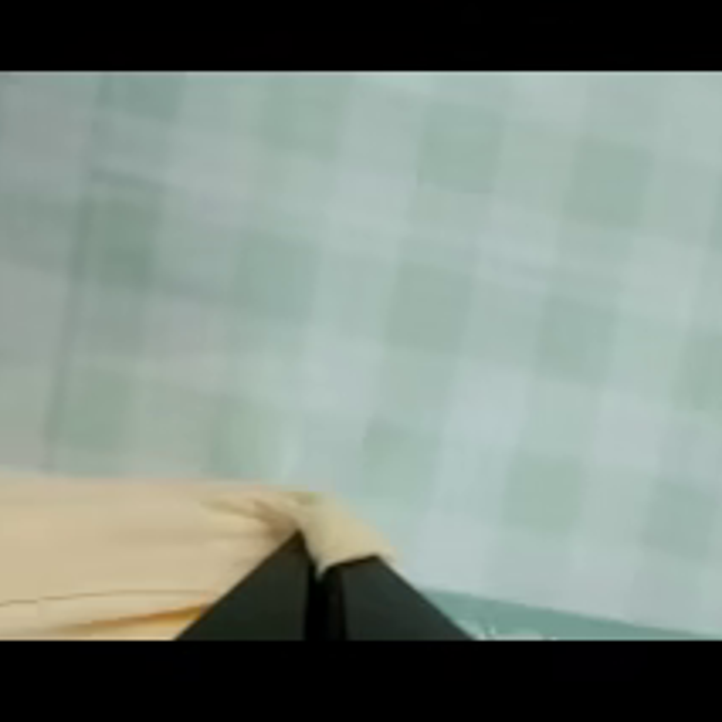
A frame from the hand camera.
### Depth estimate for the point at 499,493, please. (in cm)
I'd say 42.7 cm.

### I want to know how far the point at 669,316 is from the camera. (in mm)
Approximately 438 mm.

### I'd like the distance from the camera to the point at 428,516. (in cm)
The camera is 41.9 cm from the point at 428,516.

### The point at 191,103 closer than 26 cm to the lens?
No

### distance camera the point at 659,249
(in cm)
I'd say 43.3 cm.

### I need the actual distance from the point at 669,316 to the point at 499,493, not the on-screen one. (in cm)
Just about 13.4 cm.

